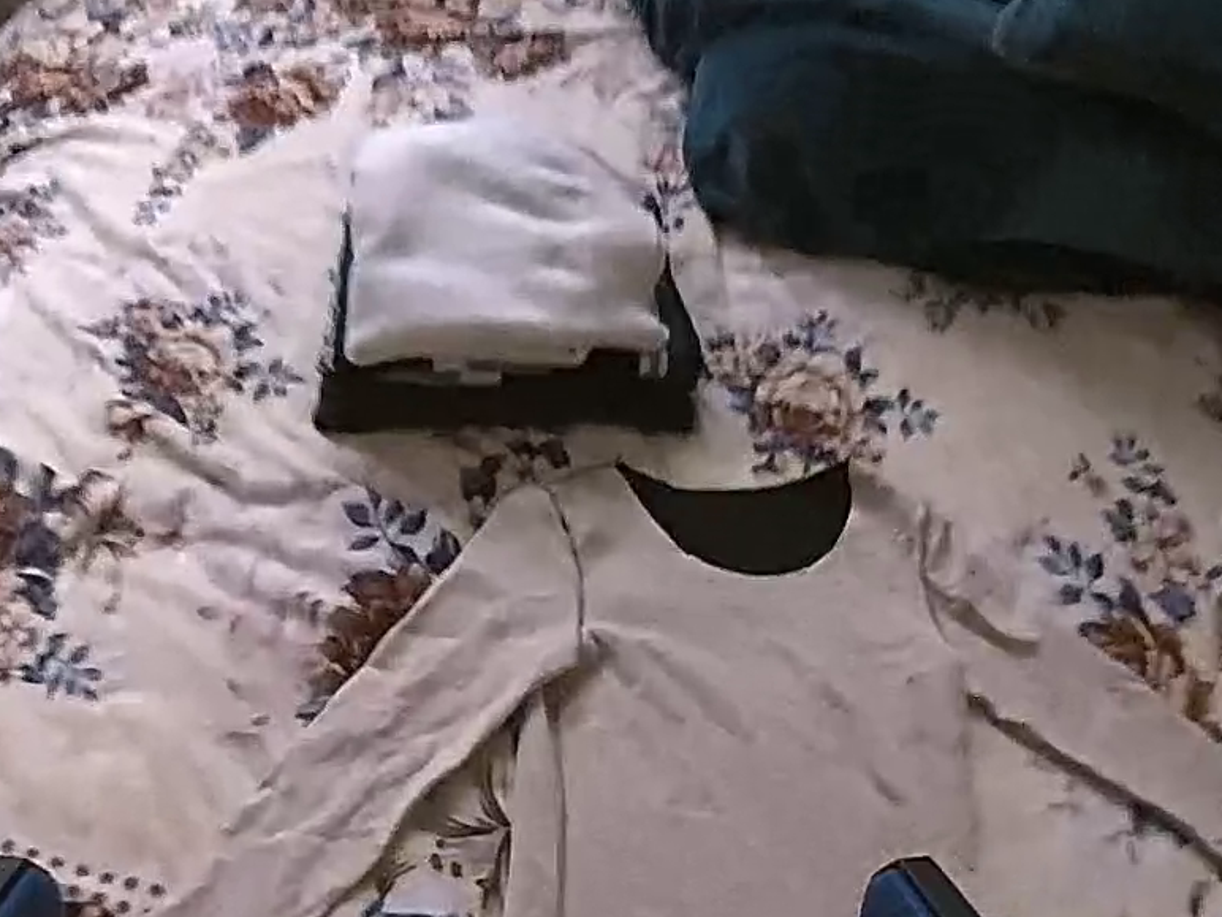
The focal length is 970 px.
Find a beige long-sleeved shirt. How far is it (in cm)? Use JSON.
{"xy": [733, 743], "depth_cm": 60.5}
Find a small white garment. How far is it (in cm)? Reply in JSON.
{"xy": [505, 243], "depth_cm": 74.9}
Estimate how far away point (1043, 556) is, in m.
0.659
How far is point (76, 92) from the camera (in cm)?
117.1
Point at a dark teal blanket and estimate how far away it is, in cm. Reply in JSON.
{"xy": [971, 49], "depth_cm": 68.4}
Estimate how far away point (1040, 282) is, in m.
0.796
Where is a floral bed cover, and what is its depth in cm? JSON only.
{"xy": [30, 564], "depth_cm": 73.7}
